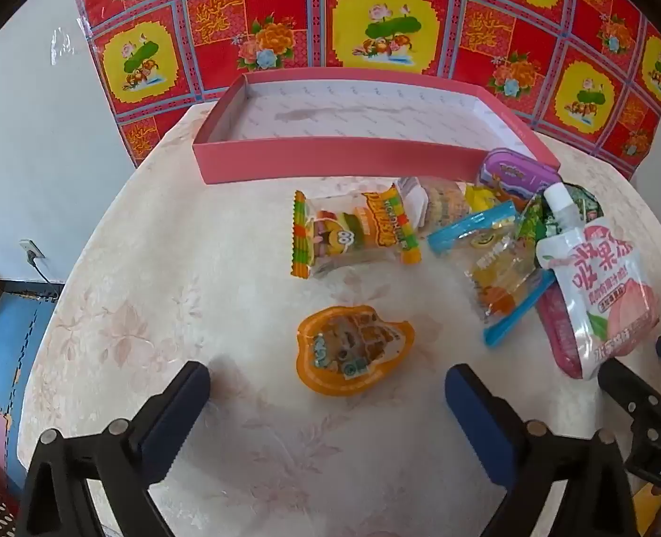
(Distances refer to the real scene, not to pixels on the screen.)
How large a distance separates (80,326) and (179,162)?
0.487ft

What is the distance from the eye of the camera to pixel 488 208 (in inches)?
5.47

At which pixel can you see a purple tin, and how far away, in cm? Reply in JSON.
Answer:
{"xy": [510, 174], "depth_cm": 14.4}

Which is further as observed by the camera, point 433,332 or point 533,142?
point 533,142

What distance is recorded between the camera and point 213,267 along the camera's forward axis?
14.4 centimetres

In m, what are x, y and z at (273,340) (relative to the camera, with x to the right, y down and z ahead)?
(-0.025, 0.031, 0.121)

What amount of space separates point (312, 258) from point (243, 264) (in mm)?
42

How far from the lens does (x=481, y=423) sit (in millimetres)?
72

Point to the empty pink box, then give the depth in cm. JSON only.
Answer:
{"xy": [338, 157], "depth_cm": 17.6}

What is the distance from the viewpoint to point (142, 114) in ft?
0.953

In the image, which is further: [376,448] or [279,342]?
[279,342]

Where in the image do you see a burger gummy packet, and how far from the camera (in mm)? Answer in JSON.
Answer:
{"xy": [355, 233], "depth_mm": 131}

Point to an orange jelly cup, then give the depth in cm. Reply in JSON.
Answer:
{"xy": [355, 349], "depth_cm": 10.4}

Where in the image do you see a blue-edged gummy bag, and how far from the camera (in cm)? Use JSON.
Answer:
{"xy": [494, 264], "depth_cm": 12.3}

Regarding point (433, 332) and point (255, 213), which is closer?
point (433, 332)

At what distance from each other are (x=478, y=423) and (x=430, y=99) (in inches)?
13.26

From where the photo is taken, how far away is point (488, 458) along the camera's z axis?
0.063m

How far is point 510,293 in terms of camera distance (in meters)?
0.117

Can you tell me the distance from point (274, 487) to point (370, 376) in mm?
58

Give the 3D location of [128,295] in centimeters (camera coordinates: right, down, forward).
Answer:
(-11.1, 1.3, 13.0)

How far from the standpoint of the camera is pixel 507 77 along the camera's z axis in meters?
0.246

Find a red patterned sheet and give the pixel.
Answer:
[385,23]

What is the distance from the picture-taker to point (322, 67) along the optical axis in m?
0.264
